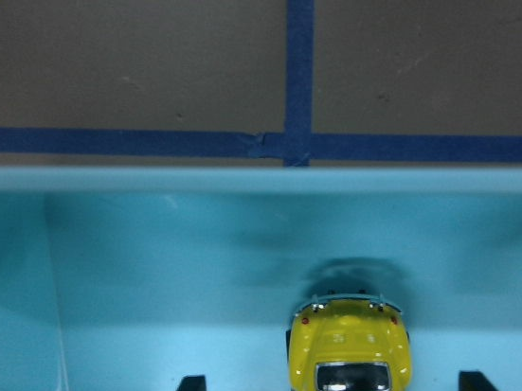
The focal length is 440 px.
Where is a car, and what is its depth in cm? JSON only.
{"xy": [347, 340], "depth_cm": 15.5}
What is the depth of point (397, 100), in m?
0.168
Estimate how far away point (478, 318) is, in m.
0.184
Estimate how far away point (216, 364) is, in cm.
19.4
